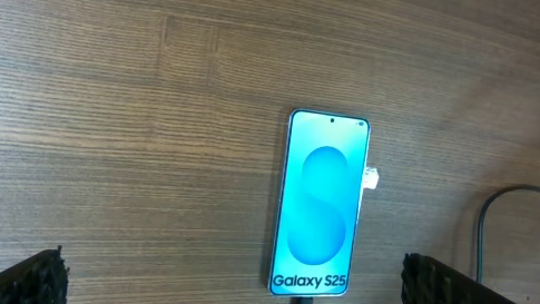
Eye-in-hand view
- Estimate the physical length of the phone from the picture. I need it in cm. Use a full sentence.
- Physically, the phone is about 14.4cm in length.
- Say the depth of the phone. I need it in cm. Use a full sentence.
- The estimated depth of the phone from the camera is 28.1cm.
